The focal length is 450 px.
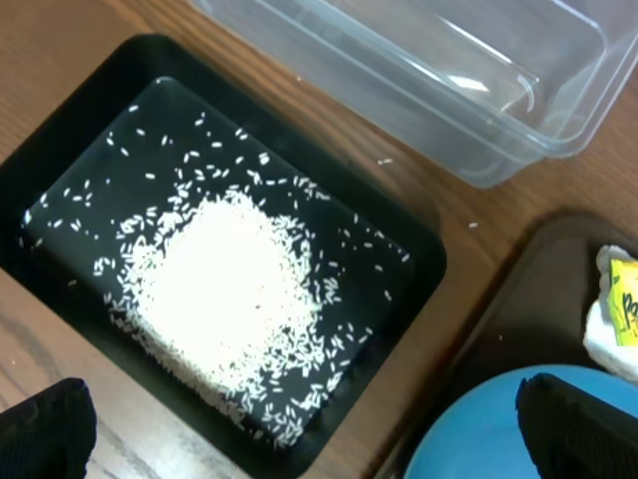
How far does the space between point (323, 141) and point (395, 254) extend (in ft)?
0.332

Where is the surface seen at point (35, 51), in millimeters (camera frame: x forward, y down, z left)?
(344, -148, 224)

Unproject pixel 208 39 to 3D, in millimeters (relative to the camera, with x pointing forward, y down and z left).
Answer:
(359, -161, 90)

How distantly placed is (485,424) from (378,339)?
0.278 feet

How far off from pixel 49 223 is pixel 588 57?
0.404 m

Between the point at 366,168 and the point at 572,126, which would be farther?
the point at 366,168

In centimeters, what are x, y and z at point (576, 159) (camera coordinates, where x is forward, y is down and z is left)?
(36.1, -6.3, -20.4)

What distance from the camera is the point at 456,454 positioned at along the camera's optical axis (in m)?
0.289

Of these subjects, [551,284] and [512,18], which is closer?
[551,284]

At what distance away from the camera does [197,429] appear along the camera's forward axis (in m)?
0.270

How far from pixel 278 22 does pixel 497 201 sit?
0.207 metres

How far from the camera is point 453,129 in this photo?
0.295 m

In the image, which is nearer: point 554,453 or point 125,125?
point 554,453

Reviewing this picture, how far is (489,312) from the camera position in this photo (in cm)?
32.3

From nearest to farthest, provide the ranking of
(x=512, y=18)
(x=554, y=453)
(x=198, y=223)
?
(x=554, y=453), (x=198, y=223), (x=512, y=18)

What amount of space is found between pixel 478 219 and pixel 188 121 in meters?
0.231

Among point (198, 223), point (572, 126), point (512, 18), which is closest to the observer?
point (572, 126)

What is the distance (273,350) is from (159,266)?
9.9cm

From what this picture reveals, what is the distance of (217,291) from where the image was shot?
1.026ft

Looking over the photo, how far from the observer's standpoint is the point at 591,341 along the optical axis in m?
0.315

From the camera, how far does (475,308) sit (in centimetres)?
32.7

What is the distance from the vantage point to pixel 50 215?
1.033 feet

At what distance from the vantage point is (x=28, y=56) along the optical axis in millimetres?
343
